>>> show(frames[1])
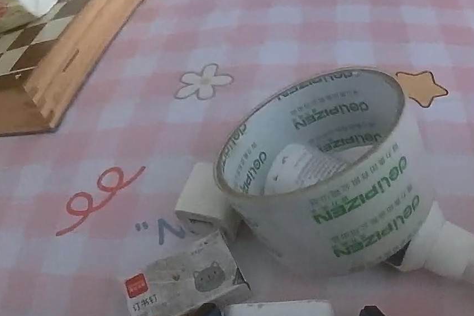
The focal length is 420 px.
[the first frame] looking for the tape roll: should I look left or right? Right
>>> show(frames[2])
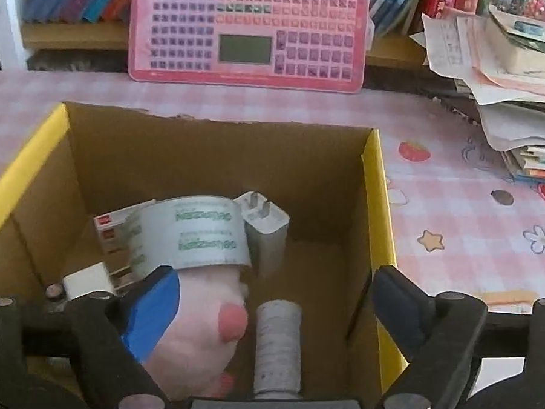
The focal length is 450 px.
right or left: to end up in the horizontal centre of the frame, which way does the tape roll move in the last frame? Right
